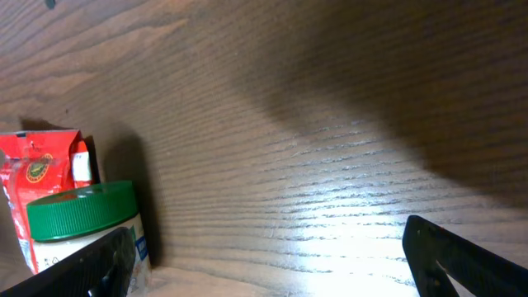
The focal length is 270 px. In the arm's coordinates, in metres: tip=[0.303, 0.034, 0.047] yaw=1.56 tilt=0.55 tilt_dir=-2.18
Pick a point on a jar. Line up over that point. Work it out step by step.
Jar: pixel (76, 215)
Where the gripper would land: (311, 197)
Error right in the image ≈ -0.136 m
Error up in the image ≈ -0.017 m
Image right, in the arm's axes = (cos(yaw), sin(yaw)) = (cos(1.56), sin(1.56)) = (0.011, 1.000)
Image up, in the arm's axes = (-sin(yaw), cos(yaw)) = (-1.000, 0.011)
Move = error right × image right + error up × image up = -0.136 × (0.011, 1.000) + (-0.017) × (-1.000, 0.011) = (0.016, -0.136) m
Target = tip + move = (0.303, 0.034) + (0.016, -0.136) = (0.319, -0.102) m
Length of the move = √(0.016² + (-0.136)²) = 0.137 m
Lined up before moving (within 0.02 m)? 0.137 ≥ 0.02, so no
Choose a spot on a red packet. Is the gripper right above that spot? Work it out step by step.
Red packet: pixel (44, 169)
Where the gripper would land: (311, 197)
Error right in the image ≈ -0.230 m
Error up in the image ≈ -0.002 m
Image right, in the arm's axes = (cos(yaw), sin(yaw)) = (cos(1.56), sin(1.56)) = (0.011, 1.000)
Image up, in the arm's axes = (-sin(yaw), cos(yaw)) = (-1.000, 0.011)
Move = error right × image right + error up × image up = -0.230 × (0.011, 1.000) + (-0.002) × (-1.000, 0.011) = (-0.001, -0.230) m
Target = tip + move = (0.303, 0.034) + (-0.001, -0.230) = (0.302, -0.196) m
Length of the move = √((-0.001)² + (-0.230)²) = 0.230 m
Lined up (within 0.02 m)? 0.230 ≥ 0.02, so no
